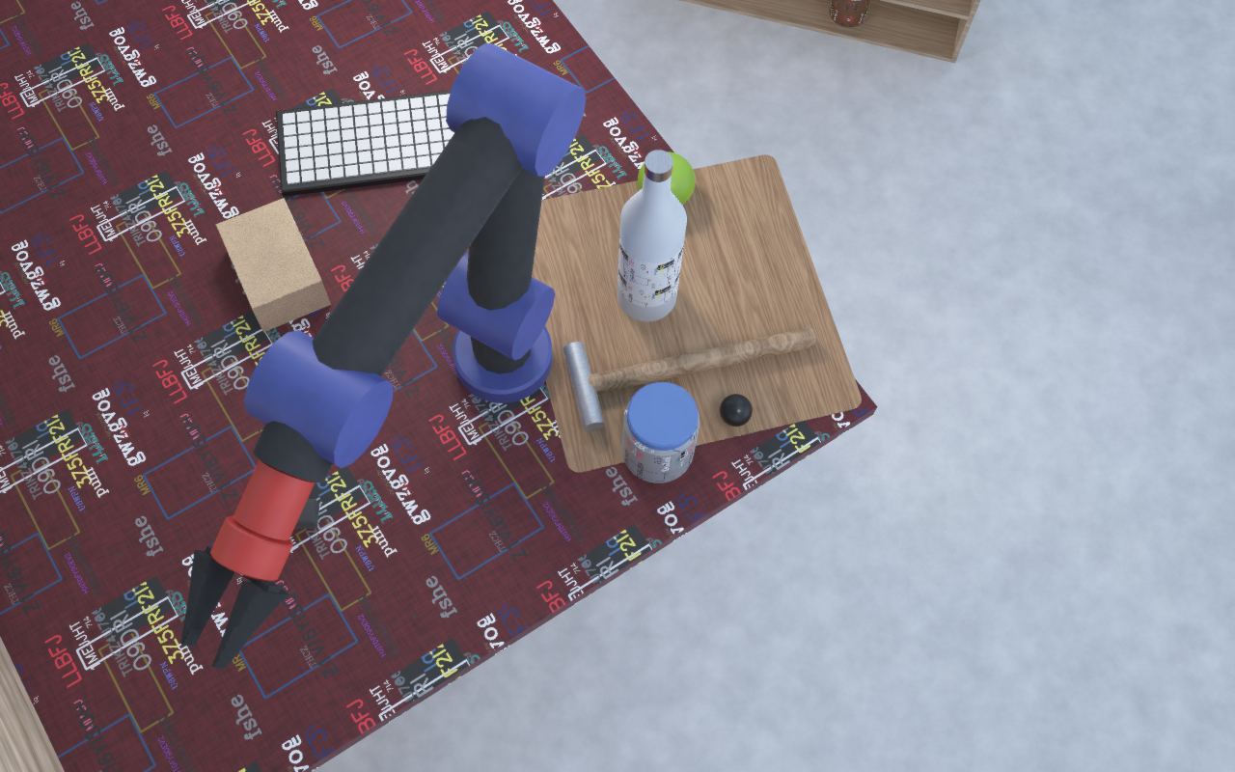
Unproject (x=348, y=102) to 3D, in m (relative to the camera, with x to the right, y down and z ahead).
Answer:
(-0.363, -0.382, 1.766)

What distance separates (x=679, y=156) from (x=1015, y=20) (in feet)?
5.053

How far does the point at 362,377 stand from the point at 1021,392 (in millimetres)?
1675

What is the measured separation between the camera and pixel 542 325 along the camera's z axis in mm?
1519

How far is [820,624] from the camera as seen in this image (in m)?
2.328

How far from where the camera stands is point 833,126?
9.081 ft

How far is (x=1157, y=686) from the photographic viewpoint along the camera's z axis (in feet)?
7.534

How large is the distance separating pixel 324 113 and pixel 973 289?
140.8 cm

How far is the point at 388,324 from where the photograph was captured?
1.200 metres

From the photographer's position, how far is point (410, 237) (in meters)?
1.204

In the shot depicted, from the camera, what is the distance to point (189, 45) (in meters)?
1.815

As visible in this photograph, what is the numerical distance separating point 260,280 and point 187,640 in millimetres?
522

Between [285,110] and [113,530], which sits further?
[285,110]

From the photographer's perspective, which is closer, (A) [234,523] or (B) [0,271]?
(A) [234,523]

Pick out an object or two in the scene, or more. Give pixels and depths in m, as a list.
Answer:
- box (273,264): 1.605 m
- bottle (651,244): 1.482 m

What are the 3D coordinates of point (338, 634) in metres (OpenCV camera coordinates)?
(-0.317, 0.282, 1.484)

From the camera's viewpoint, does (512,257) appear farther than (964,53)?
No

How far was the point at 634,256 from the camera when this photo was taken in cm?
151.6
